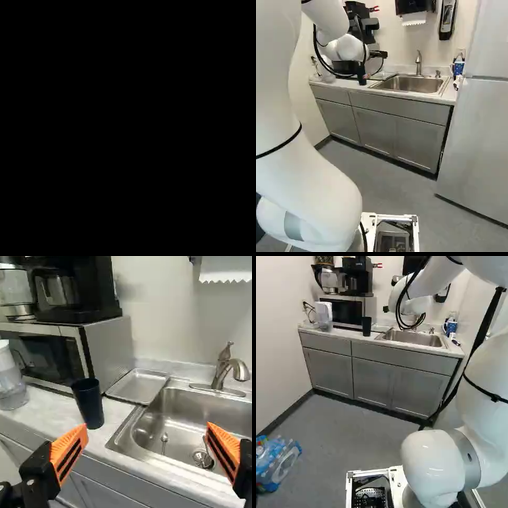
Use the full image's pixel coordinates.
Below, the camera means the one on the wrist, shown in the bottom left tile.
nearest pick (the steel sink at (190, 424), the black cup at (88, 403))	the black cup
the black cup at (88, 403) size along longest axis	18 cm
the black cup at (88, 403) width	8 cm
the shallow metal tray at (138, 387) z distance from camera	78 cm
the steel sink at (190, 424) to the shallow metal tray at (138, 387) straight line	34 cm
